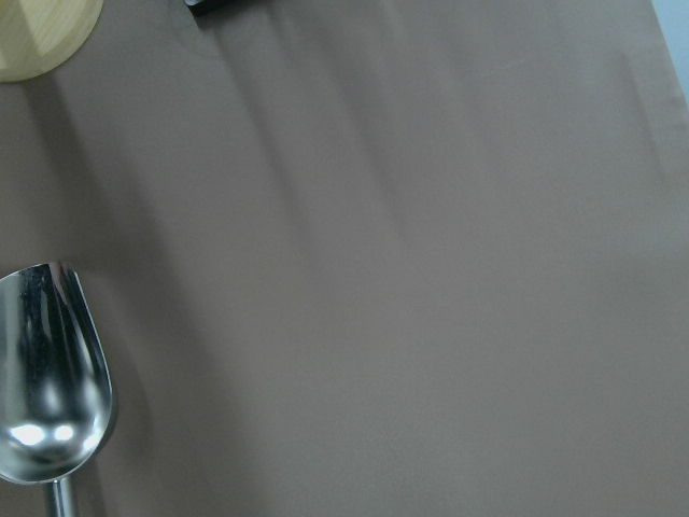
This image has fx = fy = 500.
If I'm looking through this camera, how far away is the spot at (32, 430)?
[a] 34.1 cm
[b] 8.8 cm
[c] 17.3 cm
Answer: a
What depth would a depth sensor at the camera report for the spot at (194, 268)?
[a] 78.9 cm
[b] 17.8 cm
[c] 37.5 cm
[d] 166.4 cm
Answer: c
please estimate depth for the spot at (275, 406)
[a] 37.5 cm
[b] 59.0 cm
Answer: a
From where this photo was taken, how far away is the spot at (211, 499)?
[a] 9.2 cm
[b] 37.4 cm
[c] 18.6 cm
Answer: b
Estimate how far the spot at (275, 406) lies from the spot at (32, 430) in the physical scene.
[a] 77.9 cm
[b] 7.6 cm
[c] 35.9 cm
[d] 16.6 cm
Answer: d
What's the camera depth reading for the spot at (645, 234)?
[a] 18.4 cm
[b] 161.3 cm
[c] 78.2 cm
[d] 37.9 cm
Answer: d
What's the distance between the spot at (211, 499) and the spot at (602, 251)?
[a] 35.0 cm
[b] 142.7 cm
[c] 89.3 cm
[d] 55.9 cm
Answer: a
